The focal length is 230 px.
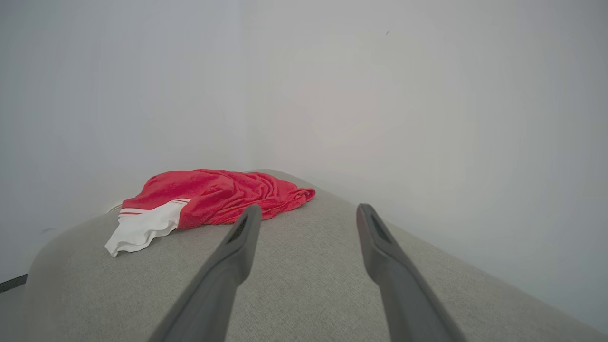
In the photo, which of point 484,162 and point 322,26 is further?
point 322,26

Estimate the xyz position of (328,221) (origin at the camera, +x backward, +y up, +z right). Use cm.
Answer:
(-42.8, -9.2, 4.5)

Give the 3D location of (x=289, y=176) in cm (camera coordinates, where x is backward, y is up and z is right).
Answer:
(-62.5, -1.6, -3.6)

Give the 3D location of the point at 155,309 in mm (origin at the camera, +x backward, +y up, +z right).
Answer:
(-266, -160, -170)

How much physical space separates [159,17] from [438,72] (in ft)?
2.594

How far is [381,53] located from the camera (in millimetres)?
514

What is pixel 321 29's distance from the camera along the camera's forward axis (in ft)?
1.964

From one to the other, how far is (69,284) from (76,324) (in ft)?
0.247

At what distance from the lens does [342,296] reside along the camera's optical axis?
286mm

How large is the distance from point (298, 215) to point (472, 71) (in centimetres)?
40.5

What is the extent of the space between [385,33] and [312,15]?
0.703 feet

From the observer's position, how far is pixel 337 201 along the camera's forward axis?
1.647ft

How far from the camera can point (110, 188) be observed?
78.6 cm

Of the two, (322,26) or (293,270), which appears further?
(322,26)

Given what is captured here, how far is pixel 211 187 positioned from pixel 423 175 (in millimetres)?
445

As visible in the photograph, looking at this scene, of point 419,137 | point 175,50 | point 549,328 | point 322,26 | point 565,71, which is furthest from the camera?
point 175,50

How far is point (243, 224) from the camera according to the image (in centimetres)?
9.7

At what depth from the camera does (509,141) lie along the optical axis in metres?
0.406

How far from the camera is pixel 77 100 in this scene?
0.646 metres

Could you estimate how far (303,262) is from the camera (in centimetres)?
33.1

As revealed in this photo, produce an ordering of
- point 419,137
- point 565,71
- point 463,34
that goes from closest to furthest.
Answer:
point 565,71 < point 463,34 < point 419,137

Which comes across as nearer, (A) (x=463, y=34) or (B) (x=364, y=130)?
(A) (x=463, y=34)

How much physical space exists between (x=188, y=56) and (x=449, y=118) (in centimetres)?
80.4
